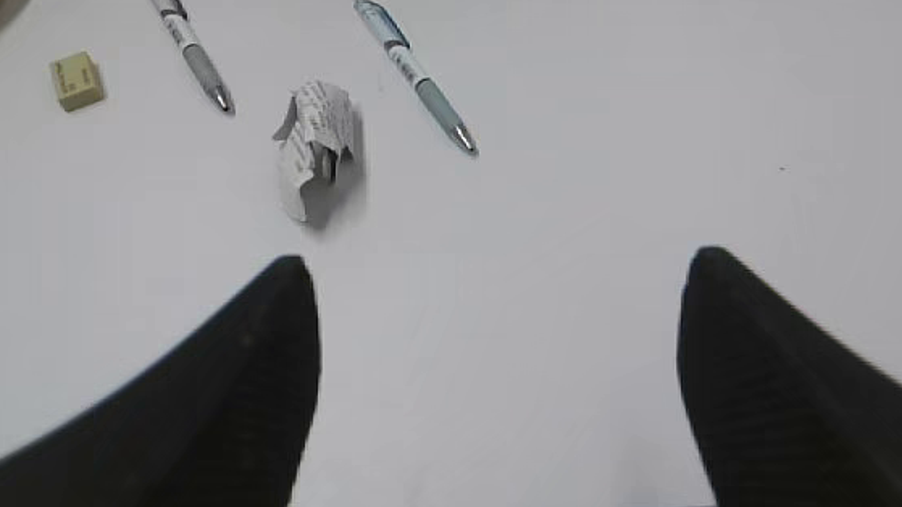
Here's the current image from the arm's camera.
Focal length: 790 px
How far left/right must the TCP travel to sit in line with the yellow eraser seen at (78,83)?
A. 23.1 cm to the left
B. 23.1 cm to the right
A.
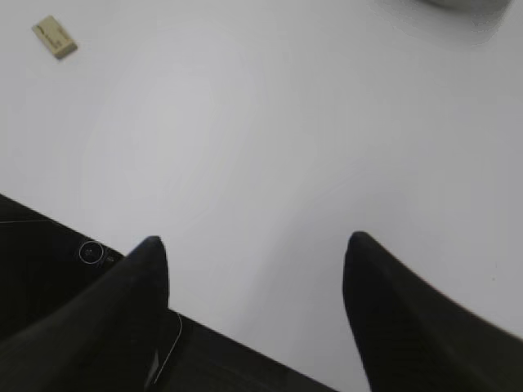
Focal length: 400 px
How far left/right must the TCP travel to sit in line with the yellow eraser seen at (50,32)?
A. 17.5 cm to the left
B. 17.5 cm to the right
A.
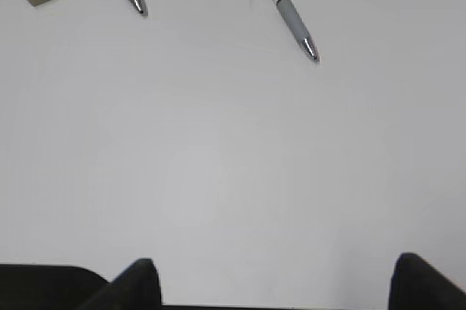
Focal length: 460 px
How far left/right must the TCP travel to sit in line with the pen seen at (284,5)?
1.2 cm to the right
